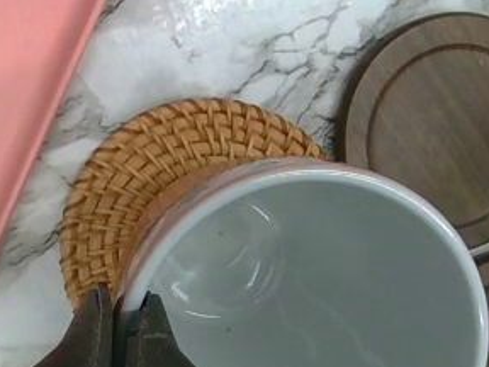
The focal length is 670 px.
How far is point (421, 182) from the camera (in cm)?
24.9
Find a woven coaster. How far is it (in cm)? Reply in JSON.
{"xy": [174, 140], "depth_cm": 23.3}
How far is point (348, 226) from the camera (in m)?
0.17
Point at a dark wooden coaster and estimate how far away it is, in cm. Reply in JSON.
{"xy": [452, 109], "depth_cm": 24.5}
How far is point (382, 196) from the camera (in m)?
0.14
